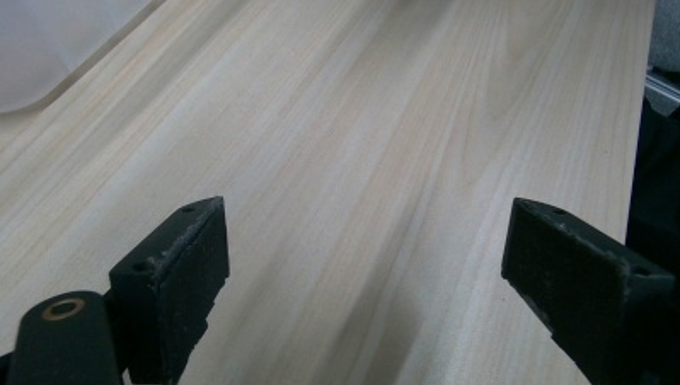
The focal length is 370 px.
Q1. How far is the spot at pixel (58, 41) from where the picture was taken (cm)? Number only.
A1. 12.7

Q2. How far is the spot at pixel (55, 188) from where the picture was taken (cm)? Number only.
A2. 12.7

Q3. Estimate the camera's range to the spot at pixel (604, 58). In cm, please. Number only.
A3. 19.9

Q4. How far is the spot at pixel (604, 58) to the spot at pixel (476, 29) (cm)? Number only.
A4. 7.2

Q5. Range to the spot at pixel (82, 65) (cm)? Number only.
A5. 14.4

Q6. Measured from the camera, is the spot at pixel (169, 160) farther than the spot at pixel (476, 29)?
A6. no

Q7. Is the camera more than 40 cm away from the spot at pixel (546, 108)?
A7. no

